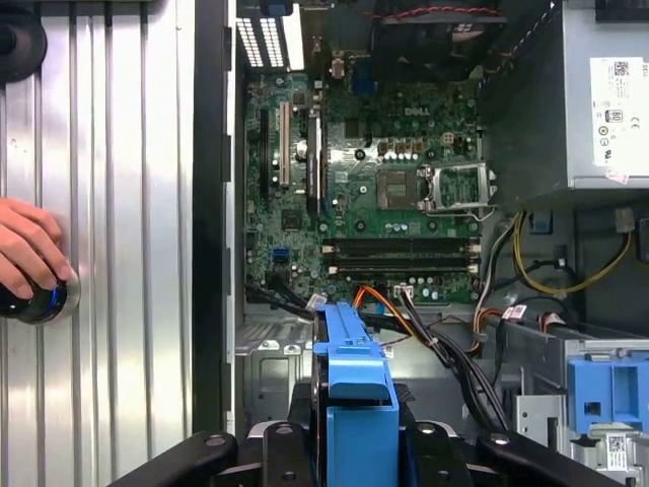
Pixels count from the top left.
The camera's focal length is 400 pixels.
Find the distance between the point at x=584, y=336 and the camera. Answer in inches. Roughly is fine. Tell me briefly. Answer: The point at x=584, y=336 has a depth from the camera of 13 inches.
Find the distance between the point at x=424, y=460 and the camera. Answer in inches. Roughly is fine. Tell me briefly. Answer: The point at x=424, y=460 has a depth from the camera of 4 inches.
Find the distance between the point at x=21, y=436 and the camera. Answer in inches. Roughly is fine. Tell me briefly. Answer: The point at x=21, y=436 has a depth from the camera of 17 inches.
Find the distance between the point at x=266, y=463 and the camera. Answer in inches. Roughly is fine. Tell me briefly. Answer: The point at x=266, y=463 has a depth from the camera of 4 inches.
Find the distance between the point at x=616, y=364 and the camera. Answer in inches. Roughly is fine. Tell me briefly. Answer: The point at x=616, y=364 has a depth from the camera of 10 inches.
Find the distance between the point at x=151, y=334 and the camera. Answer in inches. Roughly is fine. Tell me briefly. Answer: The point at x=151, y=334 has a depth from the camera of 17 inches.
